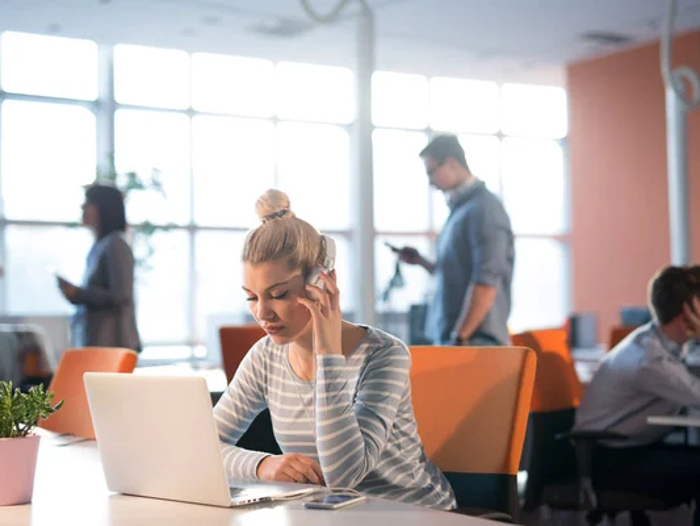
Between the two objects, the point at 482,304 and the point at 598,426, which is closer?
the point at 598,426

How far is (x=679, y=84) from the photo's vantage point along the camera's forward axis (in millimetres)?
5606

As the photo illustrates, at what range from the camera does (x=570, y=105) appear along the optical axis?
10.9 meters

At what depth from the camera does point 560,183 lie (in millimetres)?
12320

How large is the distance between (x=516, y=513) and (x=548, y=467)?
4.33 ft

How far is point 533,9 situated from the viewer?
8.72 m

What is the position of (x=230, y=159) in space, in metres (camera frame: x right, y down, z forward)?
(-1.17, -1.01, 10.40)

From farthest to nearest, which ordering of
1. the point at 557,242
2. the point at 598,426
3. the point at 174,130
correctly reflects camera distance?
1. the point at 557,242
2. the point at 174,130
3. the point at 598,426

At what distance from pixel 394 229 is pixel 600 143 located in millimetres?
2262

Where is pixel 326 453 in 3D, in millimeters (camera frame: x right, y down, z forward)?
(-40, 321, 1795)

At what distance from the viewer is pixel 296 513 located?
1.47 m

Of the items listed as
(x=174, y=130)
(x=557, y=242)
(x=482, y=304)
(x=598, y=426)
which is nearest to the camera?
(x=598, y=426)

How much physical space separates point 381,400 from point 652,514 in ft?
9.01

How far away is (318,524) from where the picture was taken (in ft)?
4.55

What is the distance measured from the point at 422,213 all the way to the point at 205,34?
10.5 feet

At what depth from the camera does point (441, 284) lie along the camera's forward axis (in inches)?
164

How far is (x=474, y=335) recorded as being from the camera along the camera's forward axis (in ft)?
13.4

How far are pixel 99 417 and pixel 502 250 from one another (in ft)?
8.37

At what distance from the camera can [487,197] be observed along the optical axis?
13.3 feet

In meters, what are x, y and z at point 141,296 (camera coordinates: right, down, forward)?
(-1.93, 0.31, 9.81)

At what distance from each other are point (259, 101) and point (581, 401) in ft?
25.0

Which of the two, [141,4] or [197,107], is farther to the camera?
[197,107]

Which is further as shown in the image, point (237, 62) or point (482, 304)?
point (237, 62)
